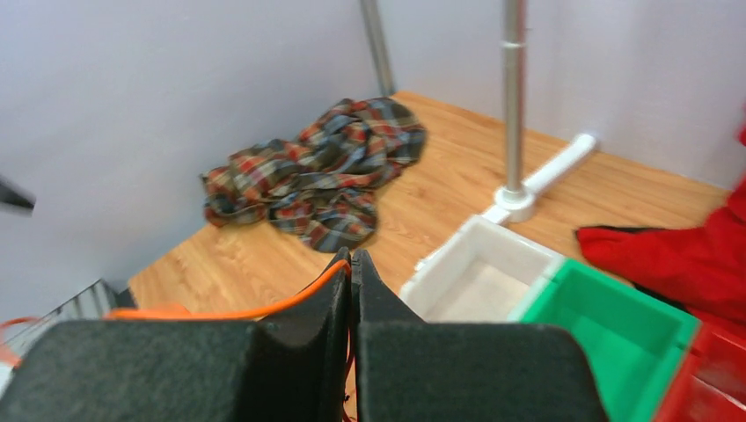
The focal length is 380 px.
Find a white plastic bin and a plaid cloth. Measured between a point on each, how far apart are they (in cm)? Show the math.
White plastic bin: pixel (483, 279), depth ≈ 50.2 cm
Plaid cloth: pixel (302, 182), depth ≈ 63.0 cm
Offset in the image plane ≈ 29.7 cm
Depth offset = 63.0 - 50.2 = 12.8 cm
Straight-line distance = √(offset in the image plane² + depth offset²) = √(29.7² + 12.8²) = 32.3 cm
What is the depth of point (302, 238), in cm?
63.1
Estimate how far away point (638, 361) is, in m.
0.389
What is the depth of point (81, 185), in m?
0.603
